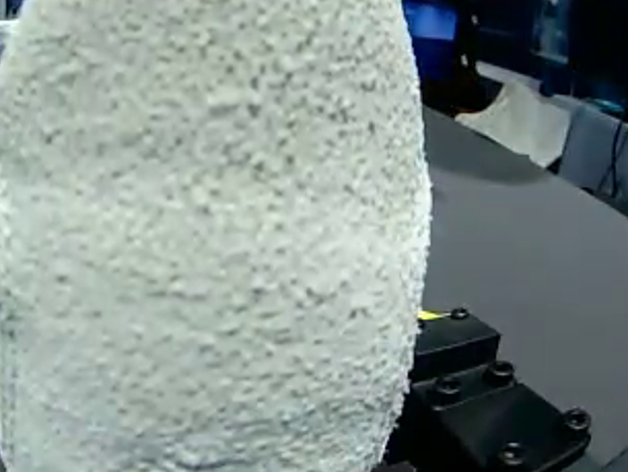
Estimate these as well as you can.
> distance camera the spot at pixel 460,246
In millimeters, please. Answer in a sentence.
Looking through the camera, the spot at pixel 460,246 is about 238 millimeters away.
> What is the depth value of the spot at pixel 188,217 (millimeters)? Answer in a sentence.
The distance between the camera and the spot at pixel 188,217 comes out to 45 millimeters.
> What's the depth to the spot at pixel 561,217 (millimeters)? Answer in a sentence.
The distance from the camera to the spot at pixel 561,217 is 290 millimeters.
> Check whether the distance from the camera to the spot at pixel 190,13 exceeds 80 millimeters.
No.
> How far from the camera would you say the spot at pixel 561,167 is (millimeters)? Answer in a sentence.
The spot at pixel 561,167 is at a depth of 1102 millimeters.
